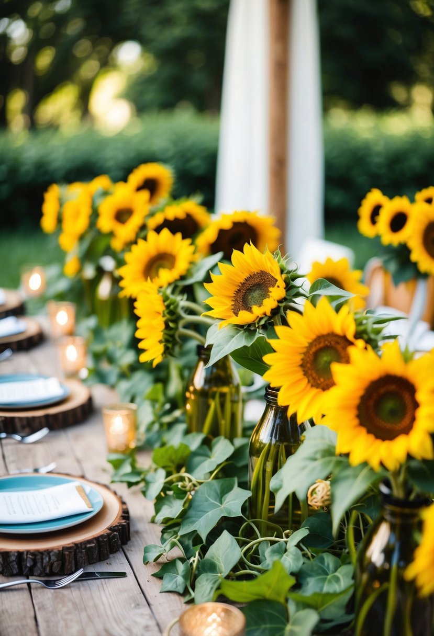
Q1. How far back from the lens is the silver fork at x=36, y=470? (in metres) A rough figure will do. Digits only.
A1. 1.8

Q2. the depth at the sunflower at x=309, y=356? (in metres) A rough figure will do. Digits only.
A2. 1.3

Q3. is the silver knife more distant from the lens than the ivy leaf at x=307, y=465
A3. Yes

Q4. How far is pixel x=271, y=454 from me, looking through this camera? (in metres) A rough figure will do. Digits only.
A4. 1.5

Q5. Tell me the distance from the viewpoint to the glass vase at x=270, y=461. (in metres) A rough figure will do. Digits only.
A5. 1.5

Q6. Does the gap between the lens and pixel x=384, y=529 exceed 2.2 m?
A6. No

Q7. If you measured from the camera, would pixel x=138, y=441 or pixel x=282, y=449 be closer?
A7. pixel x=282, y=449

